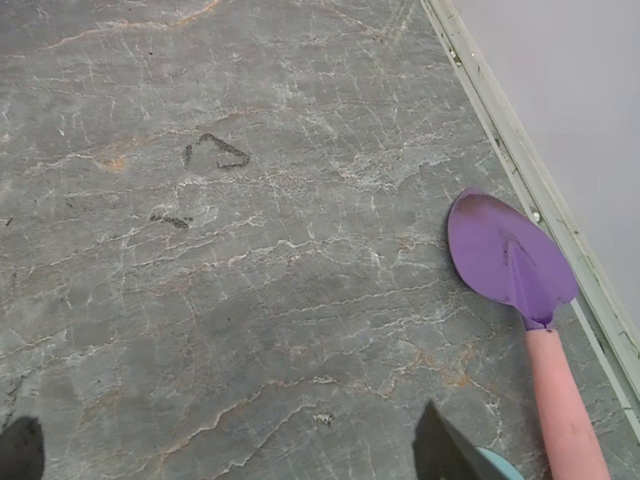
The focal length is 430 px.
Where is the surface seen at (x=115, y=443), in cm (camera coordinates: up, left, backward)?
(-9.7, 10.4, -21.2)

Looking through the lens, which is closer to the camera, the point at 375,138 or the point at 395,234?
the point at 395,234

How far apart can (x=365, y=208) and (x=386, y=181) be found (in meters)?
0.032

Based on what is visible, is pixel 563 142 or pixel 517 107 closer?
pixel 563 142

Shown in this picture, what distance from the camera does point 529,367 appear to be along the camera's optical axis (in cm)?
30.2

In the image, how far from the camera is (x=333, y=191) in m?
0.325

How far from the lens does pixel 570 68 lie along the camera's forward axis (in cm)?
41.0

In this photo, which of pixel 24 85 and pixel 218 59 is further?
pixel 218 59

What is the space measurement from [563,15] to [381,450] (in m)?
0.372

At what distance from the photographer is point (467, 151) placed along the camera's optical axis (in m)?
0.381

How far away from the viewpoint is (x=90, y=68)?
0.314 metres

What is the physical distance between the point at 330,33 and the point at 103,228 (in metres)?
0.280

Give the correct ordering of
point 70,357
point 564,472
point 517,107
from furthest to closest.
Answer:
point 517,107, point 564,472, point 70,357

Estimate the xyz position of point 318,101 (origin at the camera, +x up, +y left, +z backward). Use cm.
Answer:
(11.0, 0.3, -36.4)

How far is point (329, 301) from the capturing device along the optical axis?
0.284 meters

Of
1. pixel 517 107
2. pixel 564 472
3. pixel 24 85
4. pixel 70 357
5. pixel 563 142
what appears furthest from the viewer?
pixel 517 107

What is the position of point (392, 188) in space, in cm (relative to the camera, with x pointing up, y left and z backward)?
(3.7, -5.1, -34.1)

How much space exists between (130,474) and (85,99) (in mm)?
245

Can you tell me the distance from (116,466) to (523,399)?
230 millimetres

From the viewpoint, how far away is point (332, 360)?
26.8 centimetres

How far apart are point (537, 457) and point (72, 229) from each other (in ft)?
0.968

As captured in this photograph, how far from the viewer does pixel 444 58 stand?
0.436 meters

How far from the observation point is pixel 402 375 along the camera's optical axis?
0.276 m
